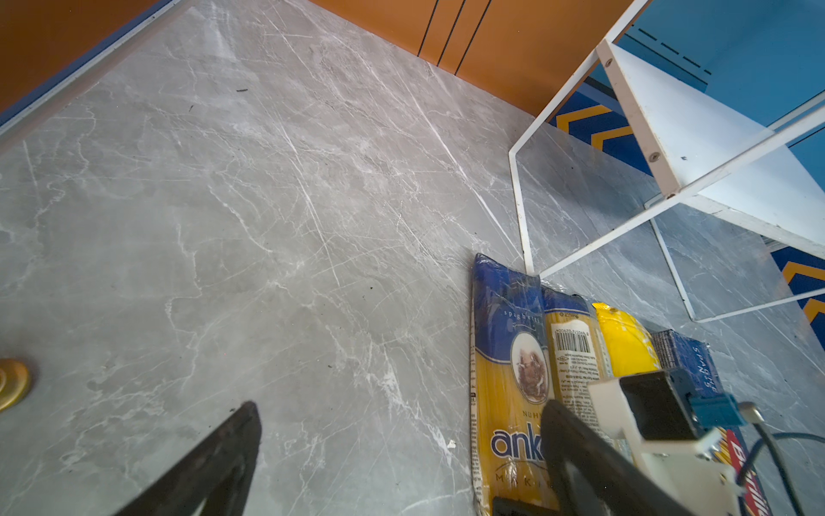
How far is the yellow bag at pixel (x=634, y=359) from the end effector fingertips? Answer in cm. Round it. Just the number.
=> 33
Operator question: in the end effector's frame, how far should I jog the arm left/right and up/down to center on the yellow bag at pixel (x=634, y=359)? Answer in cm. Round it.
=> right: 25, down: 14
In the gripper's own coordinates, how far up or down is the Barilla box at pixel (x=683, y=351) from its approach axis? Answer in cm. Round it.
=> down: 15
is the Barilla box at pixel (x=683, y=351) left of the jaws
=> No.
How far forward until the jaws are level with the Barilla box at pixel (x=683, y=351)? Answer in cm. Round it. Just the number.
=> 18
